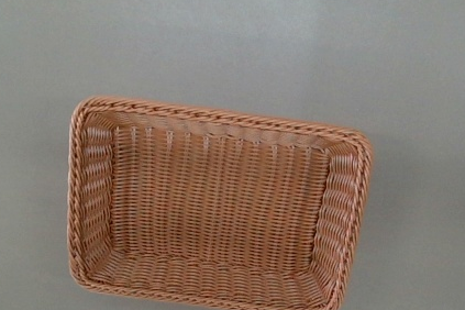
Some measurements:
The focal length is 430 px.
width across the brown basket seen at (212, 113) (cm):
24.0
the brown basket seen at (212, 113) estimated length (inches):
13.5
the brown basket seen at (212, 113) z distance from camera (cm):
47.1
